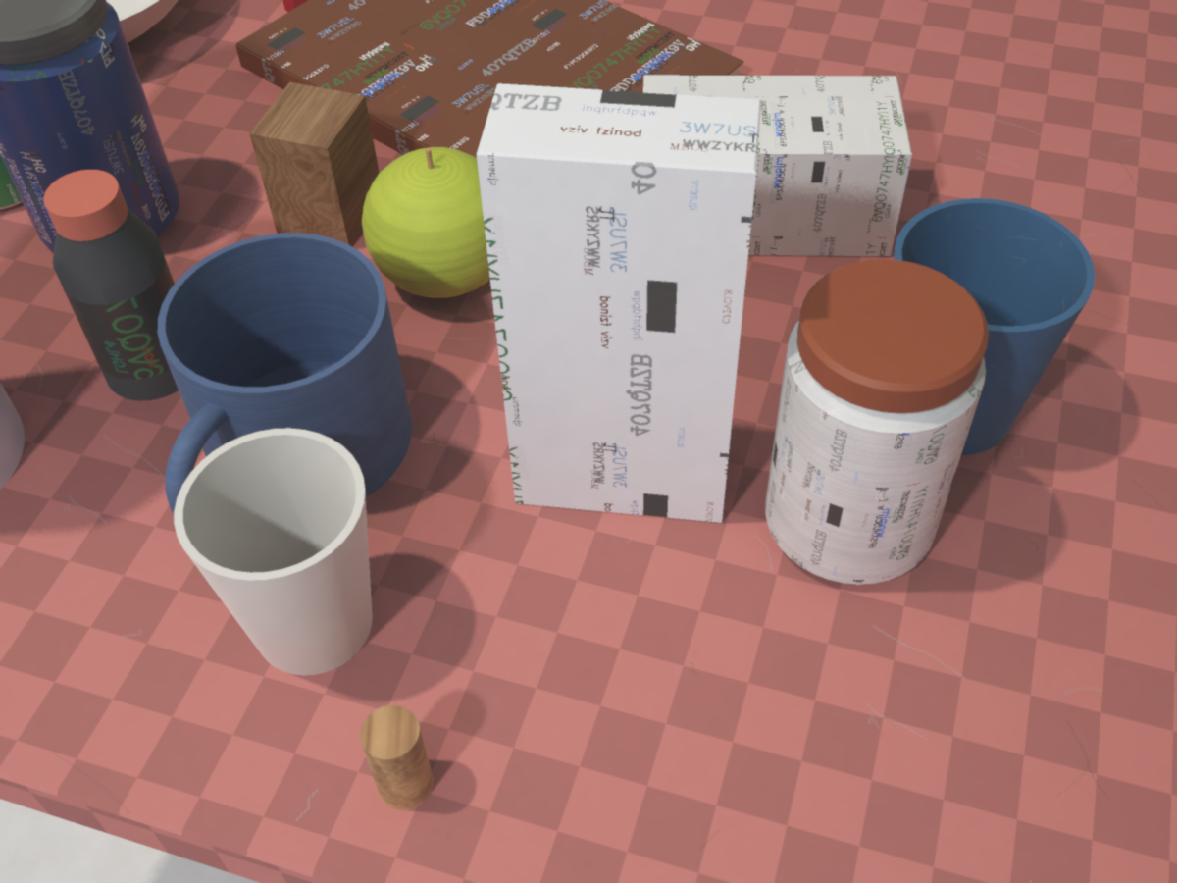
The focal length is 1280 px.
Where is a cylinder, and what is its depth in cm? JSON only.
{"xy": [396, 756], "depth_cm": 43.2}
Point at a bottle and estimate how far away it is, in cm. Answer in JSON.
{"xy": [112, 281], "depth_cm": 53.7}
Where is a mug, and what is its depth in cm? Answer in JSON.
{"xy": [282, 337], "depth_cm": 58.5}
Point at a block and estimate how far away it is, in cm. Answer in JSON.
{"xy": [316, 161], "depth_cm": 61.4}
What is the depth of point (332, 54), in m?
0.740
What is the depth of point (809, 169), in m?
0.602
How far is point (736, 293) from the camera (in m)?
0.438
